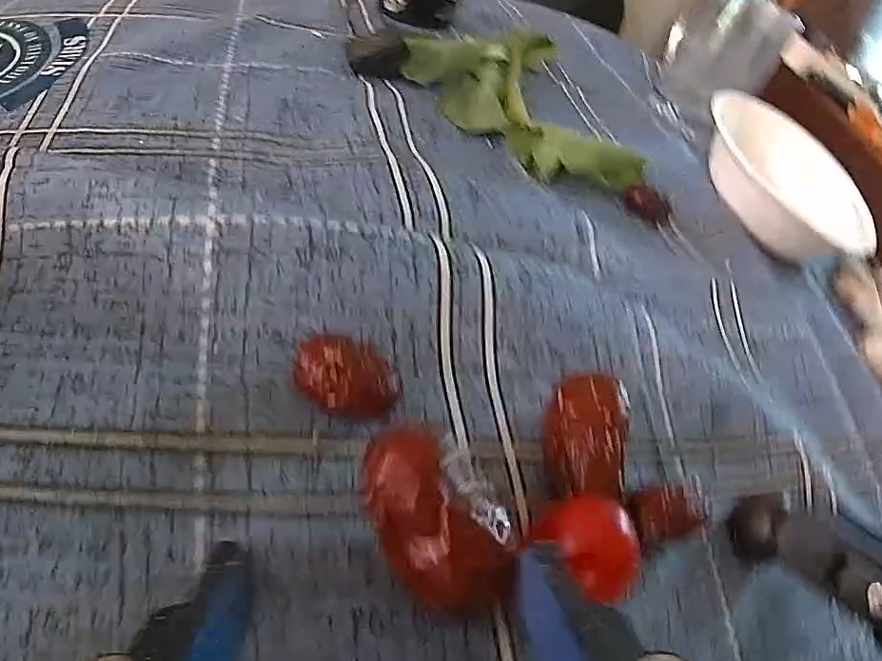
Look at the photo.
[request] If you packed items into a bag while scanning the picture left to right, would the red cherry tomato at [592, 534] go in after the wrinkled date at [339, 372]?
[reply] yes
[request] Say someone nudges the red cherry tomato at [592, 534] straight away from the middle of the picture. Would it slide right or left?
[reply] right
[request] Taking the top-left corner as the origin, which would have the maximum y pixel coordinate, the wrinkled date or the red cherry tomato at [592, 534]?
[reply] the red cherry tomato
